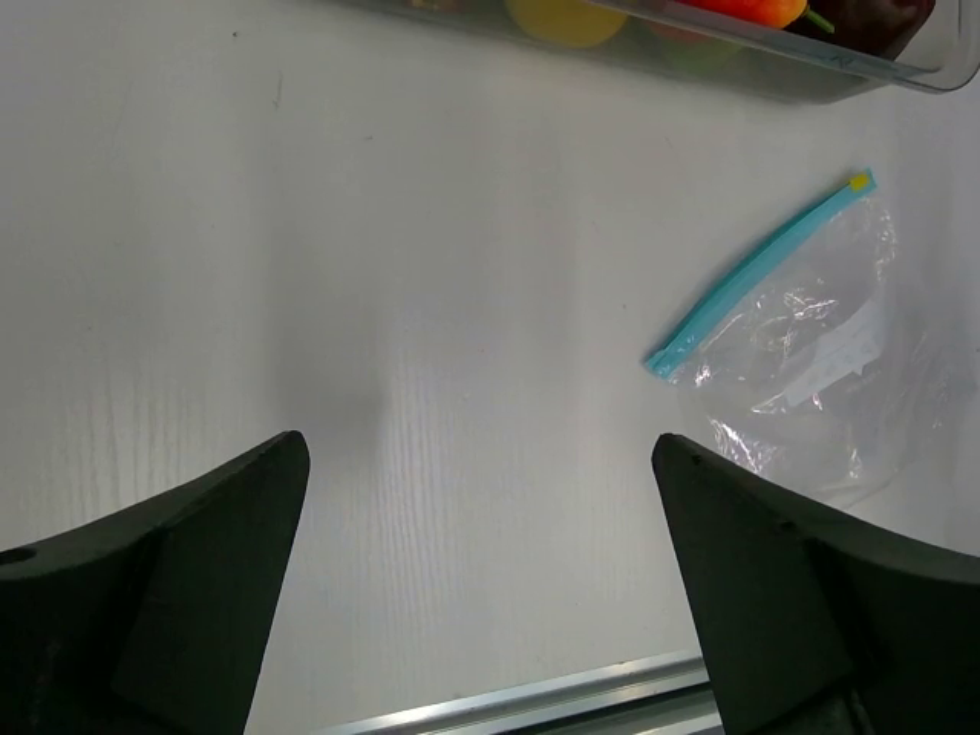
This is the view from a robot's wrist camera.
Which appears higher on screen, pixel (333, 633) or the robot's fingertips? the robot's fingertips
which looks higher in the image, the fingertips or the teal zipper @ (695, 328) the teal zipper @ (695, 328)
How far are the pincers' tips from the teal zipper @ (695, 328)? roughly 25.9 cm
